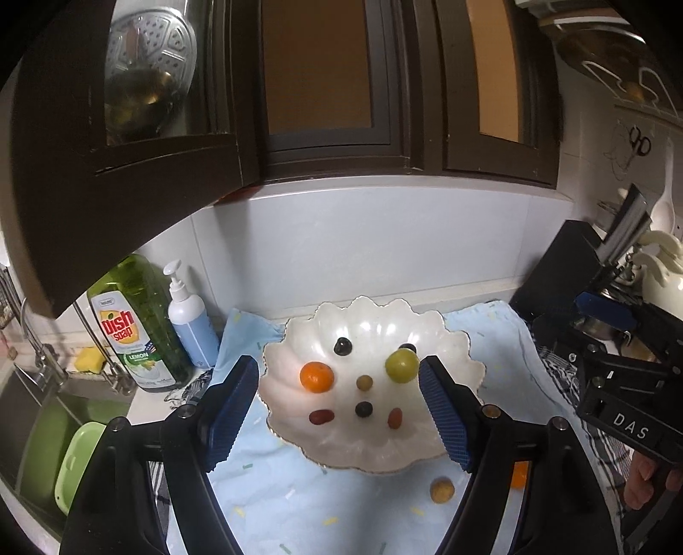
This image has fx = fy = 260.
Query: Do you know how wide the orange fruit at pixel (316, 376) is? Spell it out.
Result: Five centimetres
Query: Distance of the orange fruit at pixel (316, 376) from the lens? Spell it out.
Result: Thirty-two centimetres
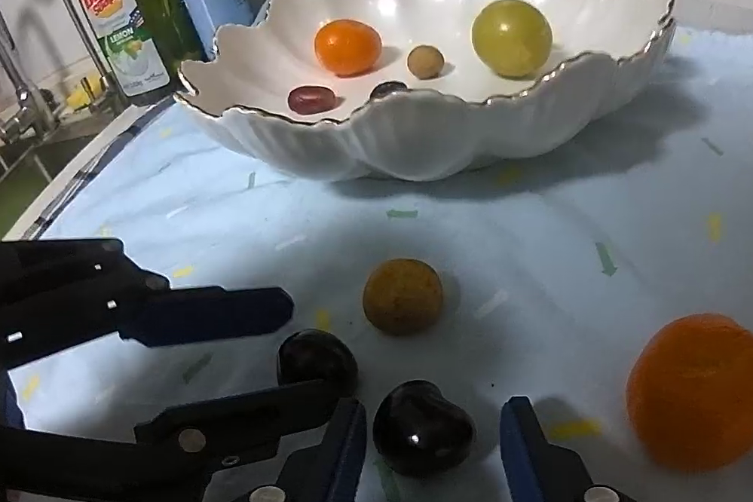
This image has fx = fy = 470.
Query: Do you know how wide the black fruit at pixel (423, 433) is? Spell it out.
Result: Three centimetres
Query: Distance of the scalloped white bowl from the lens? Spell it out.
Result: Fifteen centimetres
